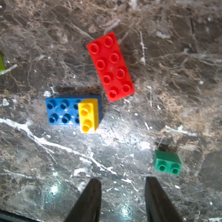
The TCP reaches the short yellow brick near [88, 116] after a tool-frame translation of 4 centimeters left, 1 centimeter up and 7 centimeters forward.
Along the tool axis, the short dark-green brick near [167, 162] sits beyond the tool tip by 7 centimeters.
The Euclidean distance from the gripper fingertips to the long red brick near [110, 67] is 11 centimeters.
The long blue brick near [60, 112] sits 12 centimeters from the gripper's fingertips.
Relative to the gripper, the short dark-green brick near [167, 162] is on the right.
